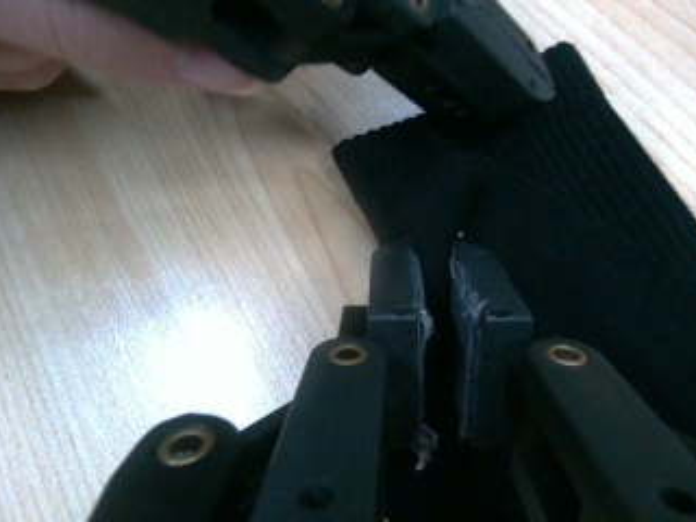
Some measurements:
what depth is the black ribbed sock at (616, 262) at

~9.0 cm

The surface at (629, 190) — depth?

~9.5 cm

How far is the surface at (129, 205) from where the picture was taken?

~13.4 cm

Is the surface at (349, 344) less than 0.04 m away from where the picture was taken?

nope

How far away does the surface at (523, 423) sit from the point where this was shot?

~7.2 cm

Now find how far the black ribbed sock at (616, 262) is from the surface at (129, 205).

~12.2 cm

